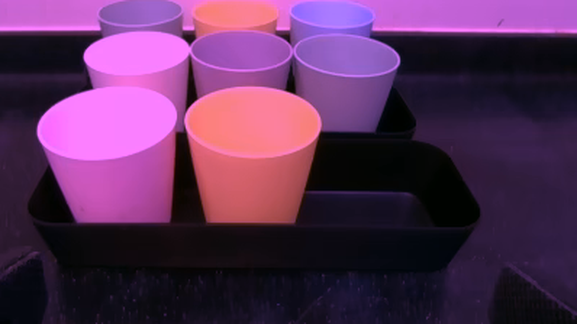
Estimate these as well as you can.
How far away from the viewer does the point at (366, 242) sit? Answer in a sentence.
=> It's roughly 26.4 cm from the lens.
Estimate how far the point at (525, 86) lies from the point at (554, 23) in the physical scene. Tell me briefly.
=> Around 7.2 cm, point to point.
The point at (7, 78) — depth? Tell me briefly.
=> Approximately 45.8 cm.
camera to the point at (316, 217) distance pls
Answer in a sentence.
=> Its depth is about 32.2 cm.
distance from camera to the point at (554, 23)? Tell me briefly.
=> Depth: 51.5 cm.
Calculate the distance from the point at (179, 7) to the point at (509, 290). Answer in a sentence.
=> My estimate is 37.2 cm.
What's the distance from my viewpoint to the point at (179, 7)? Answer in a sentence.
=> That's 39.8 cm.
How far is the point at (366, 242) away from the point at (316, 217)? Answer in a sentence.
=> I get 6.3 cm.
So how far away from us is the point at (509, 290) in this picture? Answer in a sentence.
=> The depth is 8.9 cm.
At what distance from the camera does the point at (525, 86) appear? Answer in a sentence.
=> The depth is 51.7 cm.
